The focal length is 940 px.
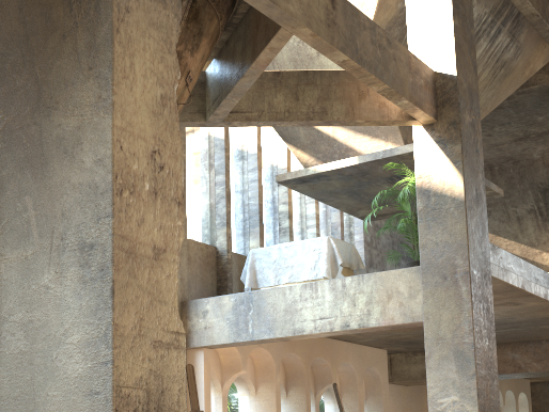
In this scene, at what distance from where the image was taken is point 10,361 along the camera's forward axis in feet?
17.1

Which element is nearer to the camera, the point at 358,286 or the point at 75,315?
the point at 75,315

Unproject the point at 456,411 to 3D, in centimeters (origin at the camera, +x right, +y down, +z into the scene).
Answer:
(211, 238, 1084)

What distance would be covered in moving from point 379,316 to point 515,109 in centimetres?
954

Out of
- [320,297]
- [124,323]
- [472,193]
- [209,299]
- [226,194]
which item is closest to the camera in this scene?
[124,323]

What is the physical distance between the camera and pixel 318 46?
964cm

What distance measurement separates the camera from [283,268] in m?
13.8

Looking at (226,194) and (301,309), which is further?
(226,194)

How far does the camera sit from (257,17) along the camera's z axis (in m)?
9.89

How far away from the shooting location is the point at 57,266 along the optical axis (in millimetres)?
5161

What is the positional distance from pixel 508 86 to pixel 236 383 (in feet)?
118

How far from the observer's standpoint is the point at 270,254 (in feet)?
45.8

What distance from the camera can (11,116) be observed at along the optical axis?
5637 millimetres

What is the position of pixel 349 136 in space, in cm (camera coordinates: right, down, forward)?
(118, -109, 1524)

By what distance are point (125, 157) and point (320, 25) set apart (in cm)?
475

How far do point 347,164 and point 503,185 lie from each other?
10223 millimetres

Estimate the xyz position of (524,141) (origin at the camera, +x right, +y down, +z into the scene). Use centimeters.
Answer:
(568, -142, 2218)

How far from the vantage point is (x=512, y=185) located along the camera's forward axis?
78.5ft

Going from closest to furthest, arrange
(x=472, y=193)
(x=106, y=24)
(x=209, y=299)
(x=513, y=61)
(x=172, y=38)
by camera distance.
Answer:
(x=106, y=24), (x=172, y=38), (x=472, y=193), (x=209, y=299), (x=513, y=61)

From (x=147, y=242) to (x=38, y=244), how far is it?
64 centimetres

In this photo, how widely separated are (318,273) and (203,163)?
39786 mm

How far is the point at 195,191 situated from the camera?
34.0 m
